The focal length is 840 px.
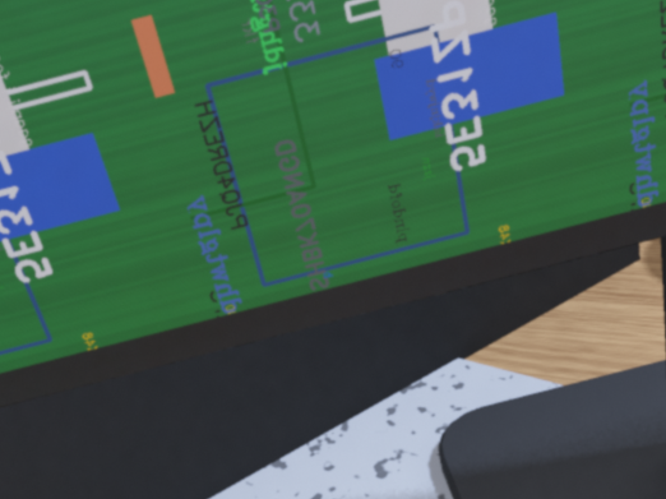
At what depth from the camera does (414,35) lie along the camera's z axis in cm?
20.8

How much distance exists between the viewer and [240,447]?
37.3 cm

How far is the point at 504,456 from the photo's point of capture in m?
0.347

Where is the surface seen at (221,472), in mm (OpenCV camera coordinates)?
(-49, 98, 372)

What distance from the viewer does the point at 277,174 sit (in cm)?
21.9

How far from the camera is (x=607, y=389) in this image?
1.212ft

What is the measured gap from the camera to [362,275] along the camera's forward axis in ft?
0.775

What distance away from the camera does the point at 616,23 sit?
21.5 centimetres

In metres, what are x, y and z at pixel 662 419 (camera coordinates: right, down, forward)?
(0.131, 0.067, 0.348)

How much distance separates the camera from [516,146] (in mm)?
226

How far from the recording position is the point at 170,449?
354 millimetres
